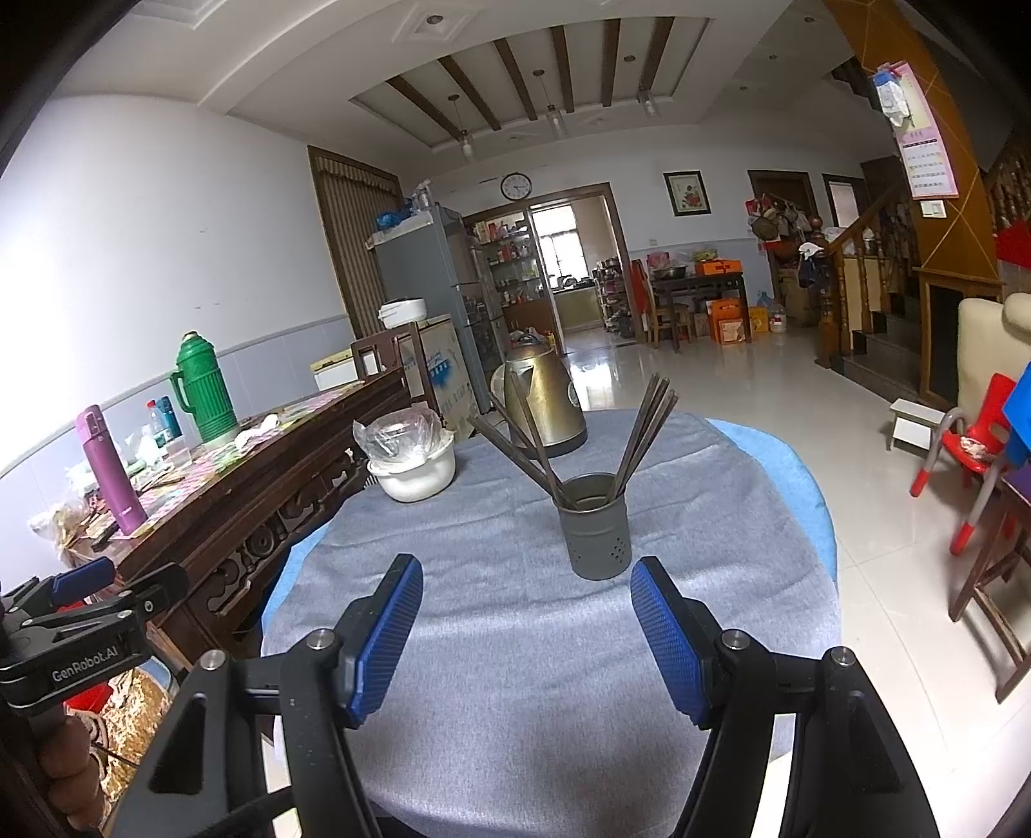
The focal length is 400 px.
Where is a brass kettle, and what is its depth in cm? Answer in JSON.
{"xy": [535, 365], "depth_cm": 72.7}
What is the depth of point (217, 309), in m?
1.41
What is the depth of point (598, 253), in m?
4.47
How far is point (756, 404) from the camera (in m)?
2.18
